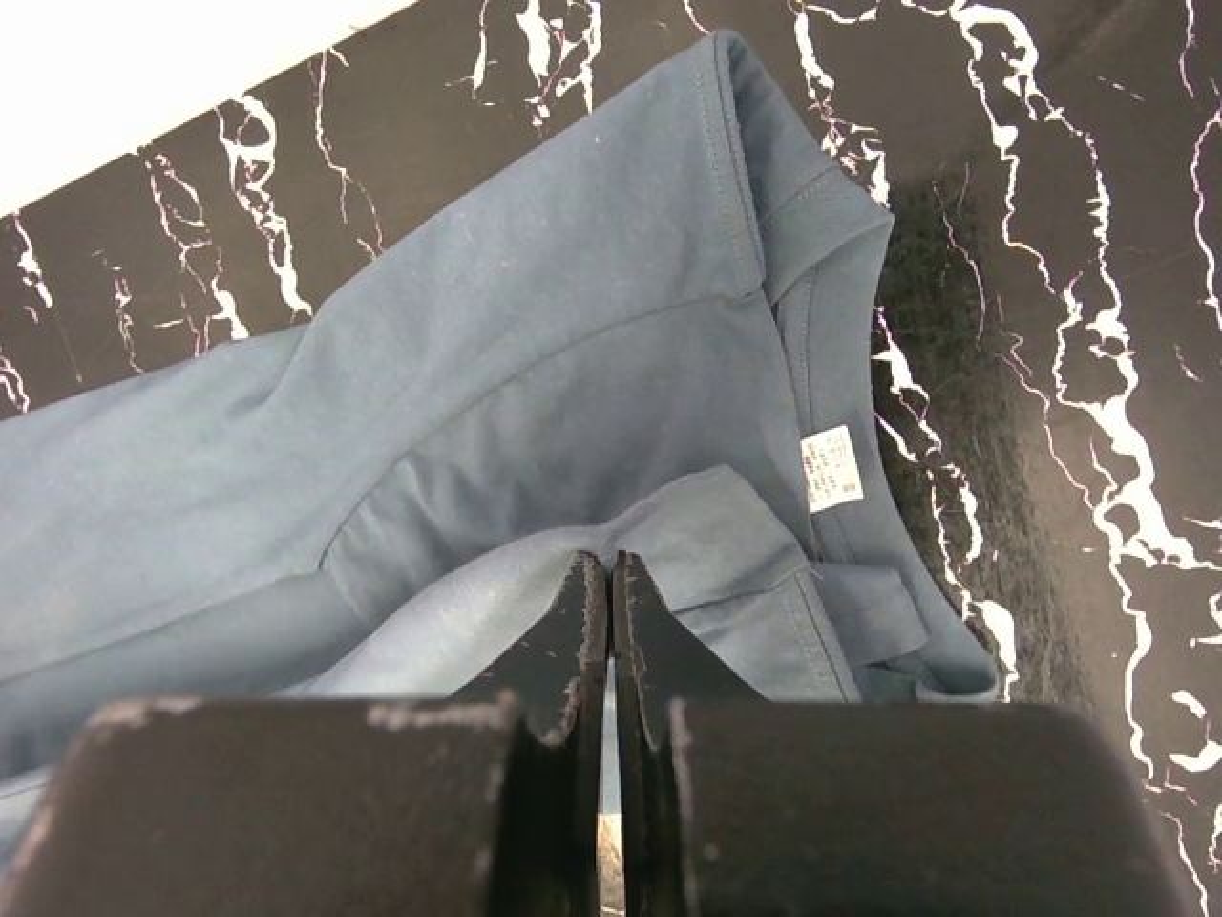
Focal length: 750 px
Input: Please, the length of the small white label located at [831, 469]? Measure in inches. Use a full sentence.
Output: Taking its longest dimension, the small white label located at [831, 469] measures about 1 inch.
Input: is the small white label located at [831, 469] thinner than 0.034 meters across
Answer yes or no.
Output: yes
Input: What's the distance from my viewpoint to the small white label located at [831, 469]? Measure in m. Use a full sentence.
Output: The small white label located at [831, 469] has a depth from the camera of 0.26 meters.
